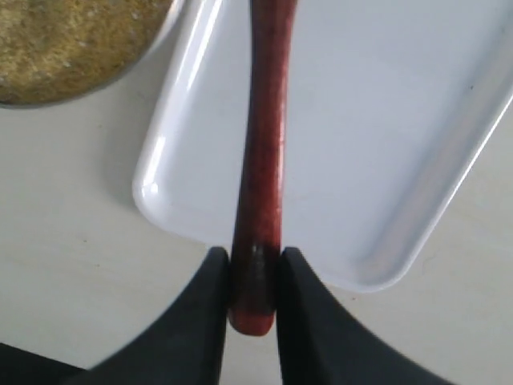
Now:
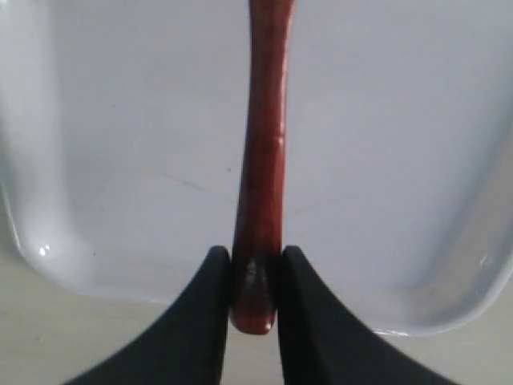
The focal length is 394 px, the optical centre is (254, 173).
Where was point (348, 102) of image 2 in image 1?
[343, 138]
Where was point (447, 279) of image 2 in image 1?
[380, 255]
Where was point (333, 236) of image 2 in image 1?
[321, 216]
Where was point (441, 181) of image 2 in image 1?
[383, 191]
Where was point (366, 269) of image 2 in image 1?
[336, 241]
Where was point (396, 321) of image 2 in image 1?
[348, 280]
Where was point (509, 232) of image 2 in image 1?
[416, 227]
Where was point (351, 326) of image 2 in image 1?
on the gripper
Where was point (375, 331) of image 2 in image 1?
[334, 288]
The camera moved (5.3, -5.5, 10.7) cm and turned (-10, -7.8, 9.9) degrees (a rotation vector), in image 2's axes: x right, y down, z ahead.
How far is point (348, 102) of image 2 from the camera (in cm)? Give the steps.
In image 1: (343, 138)
Lens distortion: small
Corrected for the turn = (343, 138) rotated by (10, 7.8, -9.9) degrees = (391, 43)
Parallax in y = 43 - 102 = -59 px
Pixels from centre = 43 - 173 = -130 px
Depth = (focal length * move down - pixels from centre * move ahead) / parallax = (394 * (-5.5) - (-130) * 10.7) / (-59) = (-2167 - (-1391)) / (-59) = -776 / (-59) = 13.2 cm
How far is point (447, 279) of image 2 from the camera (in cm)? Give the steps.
In image 1: (380, 255)
Lens distortion: small
Corrected for the turn = (380, 255) rotated by (10, 7.8, -9.9) degrees = (446, 160)
Parallax in y = 160 - 279 = -119 px
Pixels from centre = 160 - 173 = -13 px
Depth = (focal length * move down - pixels from centre * move ahead) / parallax = (394 * (-5.5) - (-13) * 10.7) / (-119) = (-2167 - (-139.1)) / (-119) = -2027.9 / (-119) = 17.0 cm
